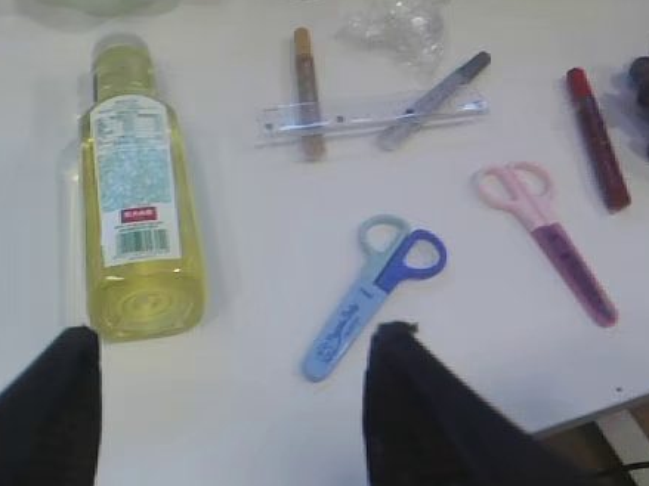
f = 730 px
> Counting objects from the left edge of the photo, would the bottle at (141,237) be counted before the blue scissors?
Yes.
> To keep the blue scissors from colliding with the bottle at (141,237), which sideways direction in the image should it not be moved, right or left?
Left.
